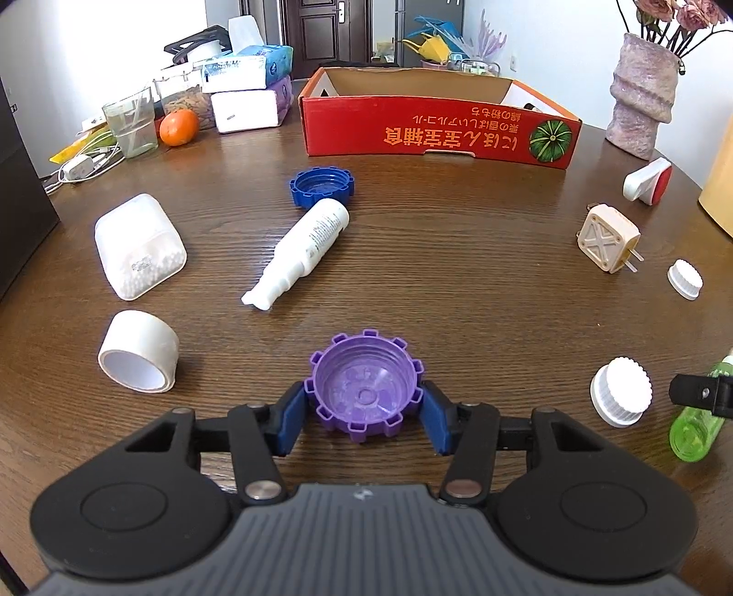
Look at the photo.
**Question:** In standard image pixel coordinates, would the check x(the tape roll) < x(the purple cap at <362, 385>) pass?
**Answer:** yes

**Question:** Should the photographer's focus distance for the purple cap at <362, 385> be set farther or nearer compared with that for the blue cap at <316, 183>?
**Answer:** nearer

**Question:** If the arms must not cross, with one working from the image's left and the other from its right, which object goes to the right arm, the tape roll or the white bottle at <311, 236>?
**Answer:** the white bottle

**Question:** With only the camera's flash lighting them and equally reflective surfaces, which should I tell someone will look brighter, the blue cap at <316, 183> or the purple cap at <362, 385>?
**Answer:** the purple cap

